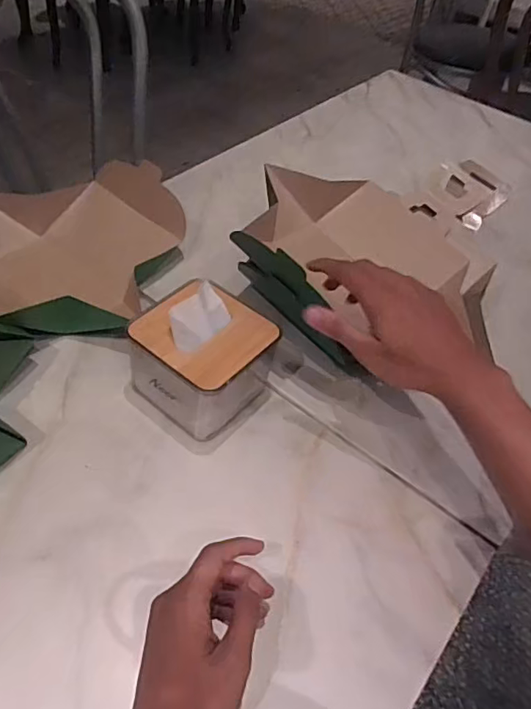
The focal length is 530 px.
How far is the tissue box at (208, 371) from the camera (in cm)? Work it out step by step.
Endpoints: (147, 310), (255, 399)
Physical size ~ 13.5 cm
Apparent size = sqrt((255 - 147)**2 + (399 - 310)**2) = 140 px
Depth = focal length * physical size / apparent size = 530 * 13.5 / 140 = 51.1 cm
